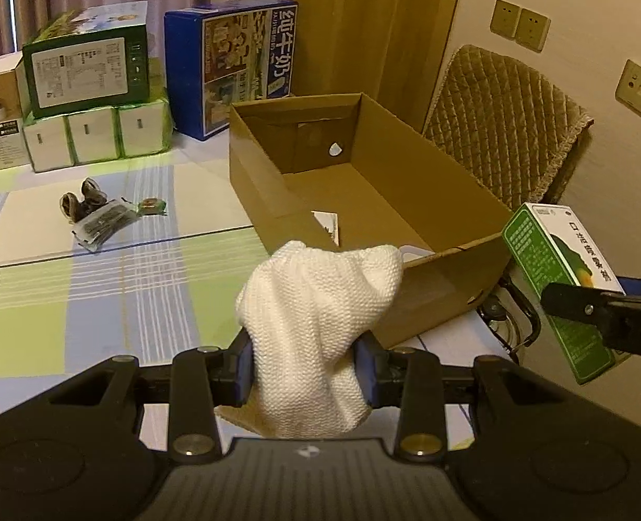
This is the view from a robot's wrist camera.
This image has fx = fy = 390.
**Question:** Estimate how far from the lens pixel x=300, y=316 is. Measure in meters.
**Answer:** Approximately 0.13 m.

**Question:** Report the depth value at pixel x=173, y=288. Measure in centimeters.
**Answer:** About 42 cm from the camera.

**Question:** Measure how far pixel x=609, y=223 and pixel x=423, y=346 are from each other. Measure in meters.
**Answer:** Straight line: 0.58 m.

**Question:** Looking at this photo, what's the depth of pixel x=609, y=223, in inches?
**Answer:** Looks like 26 in.

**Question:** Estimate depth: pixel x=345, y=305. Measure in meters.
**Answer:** Approximately 0.14 m.

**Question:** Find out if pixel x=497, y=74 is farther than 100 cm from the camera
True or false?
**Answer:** false

